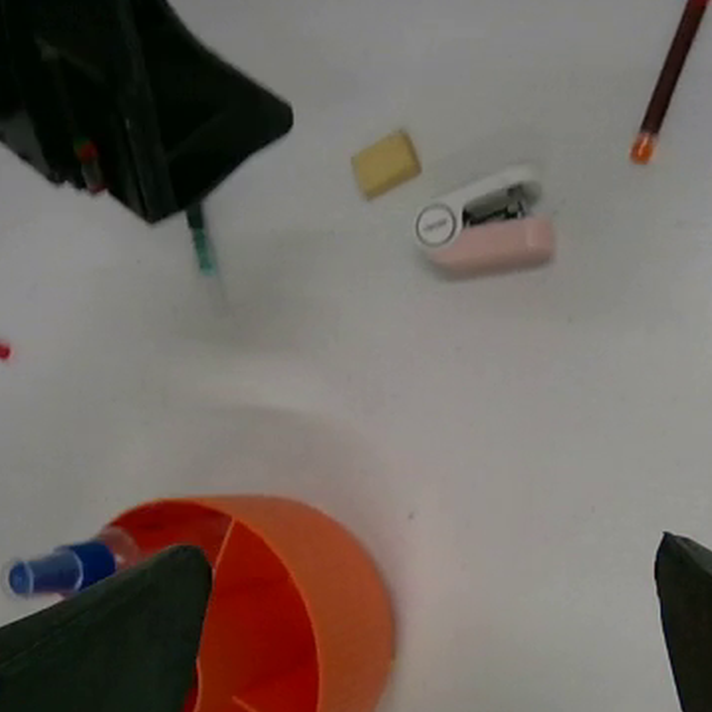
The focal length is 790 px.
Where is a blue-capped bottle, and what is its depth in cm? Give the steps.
Location: (72, 568)
Edge pixels: (7, 589), (133, 545)
Span in pixels = sqrt((133 - 7)^2 + (589 - 545)^2) = 133 px
Actual span: about 5.3 cm
Depth = focal length * actual span / span in pixels = 790 * 5.3 / 133 = 31.5 cm
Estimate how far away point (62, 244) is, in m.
0.501
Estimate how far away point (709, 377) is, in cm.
36.5
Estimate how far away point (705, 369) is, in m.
0.366
